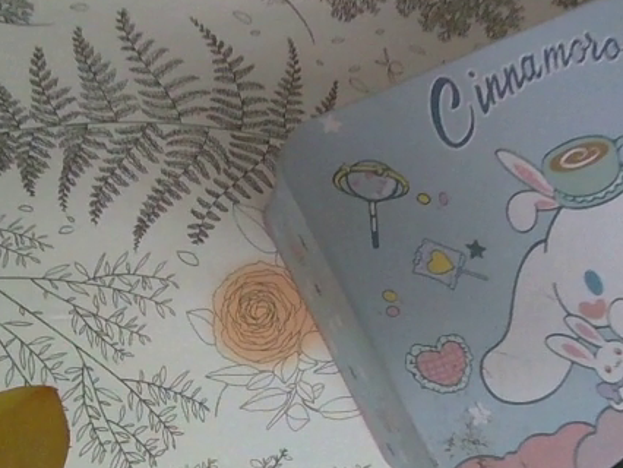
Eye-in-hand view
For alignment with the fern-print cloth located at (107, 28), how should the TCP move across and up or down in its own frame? The sideways and vertical offset from the gripper's axis to the fern-print cloth located at (107, 28) is 0.100 m left and 0.033 m up.
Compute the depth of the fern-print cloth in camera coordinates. The fern-print cloth has a depth from the camera of 0.239 m.
